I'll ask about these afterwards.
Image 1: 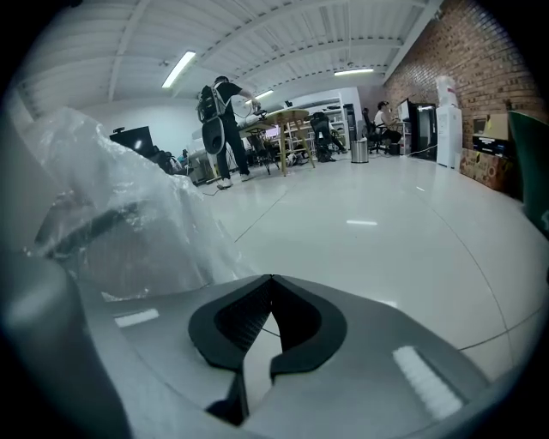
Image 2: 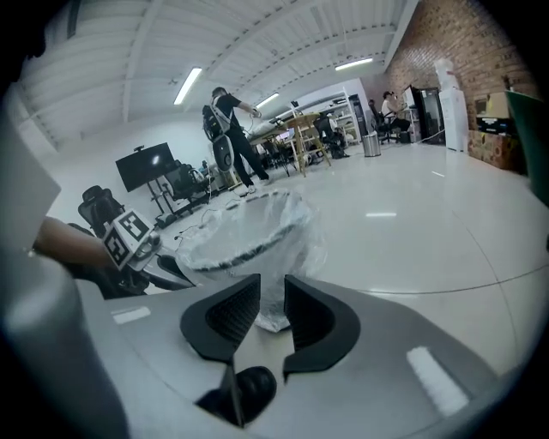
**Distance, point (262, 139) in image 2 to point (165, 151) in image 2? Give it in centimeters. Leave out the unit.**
232.2

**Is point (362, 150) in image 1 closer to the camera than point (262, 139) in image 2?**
yes

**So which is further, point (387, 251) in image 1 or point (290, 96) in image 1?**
point (290, 96) in image 1

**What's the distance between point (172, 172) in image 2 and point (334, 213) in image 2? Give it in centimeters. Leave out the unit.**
312.3

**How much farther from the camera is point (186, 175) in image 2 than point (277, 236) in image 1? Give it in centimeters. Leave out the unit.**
200.0

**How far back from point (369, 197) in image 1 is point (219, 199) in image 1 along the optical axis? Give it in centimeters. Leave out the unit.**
57.5

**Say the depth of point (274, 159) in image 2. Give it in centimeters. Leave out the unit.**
412.2

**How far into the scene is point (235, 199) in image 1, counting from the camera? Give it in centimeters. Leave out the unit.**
102.5

